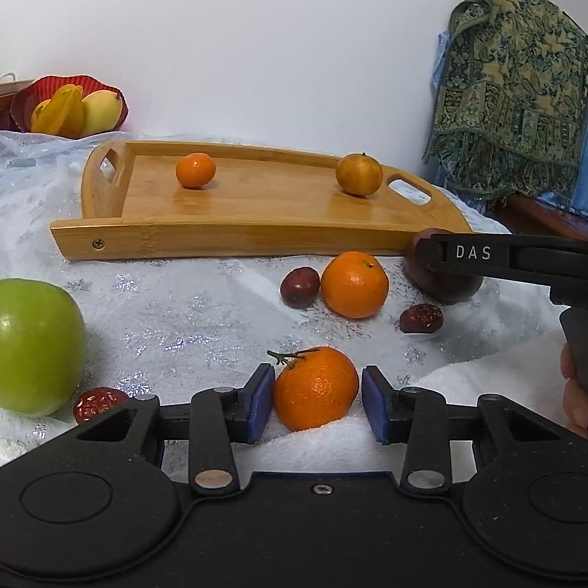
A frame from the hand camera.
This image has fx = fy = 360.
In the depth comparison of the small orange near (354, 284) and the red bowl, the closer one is the small orange.
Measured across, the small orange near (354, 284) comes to 41 millimetres.
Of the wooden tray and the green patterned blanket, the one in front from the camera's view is the wooden tray.
